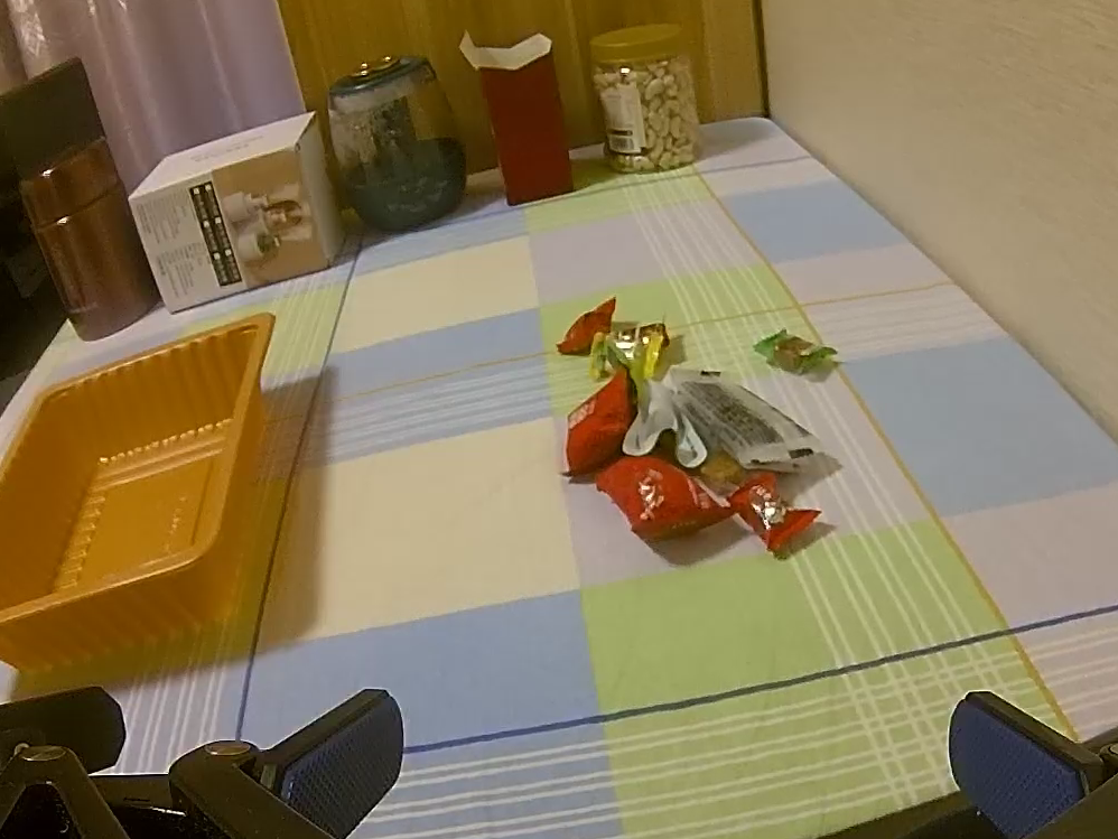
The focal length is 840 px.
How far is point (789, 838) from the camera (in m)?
0.29
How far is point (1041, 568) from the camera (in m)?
0.36
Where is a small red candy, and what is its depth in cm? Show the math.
Location: (663, 503)
Edge pixels: (634, 529), (685, 470)
Size in pixels = sqrt((685 - 634)^2 + (529 - 470)^2) = 78 px
Actual size: about 3.7 cm
Distance = focal length * actual size / size in pixels = 840 * 3.7 / 78 = 39.8 cm
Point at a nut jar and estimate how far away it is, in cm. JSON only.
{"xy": [637, 68], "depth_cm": 73.4}
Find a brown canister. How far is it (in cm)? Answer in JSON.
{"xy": [77, 210], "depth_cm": 65.1}
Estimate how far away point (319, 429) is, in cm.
53.4
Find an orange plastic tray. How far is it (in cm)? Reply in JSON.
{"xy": [109, 528], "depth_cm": 48.1}
